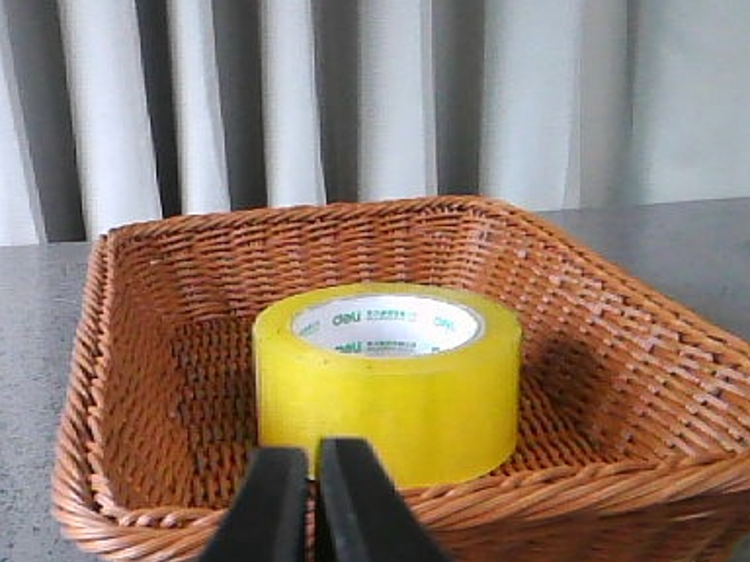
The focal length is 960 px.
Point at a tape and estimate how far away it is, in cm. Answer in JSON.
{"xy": [397, 365], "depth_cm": 35.5}
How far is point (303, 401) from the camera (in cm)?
36.6
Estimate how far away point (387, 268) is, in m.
0.57
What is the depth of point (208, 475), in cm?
38.5
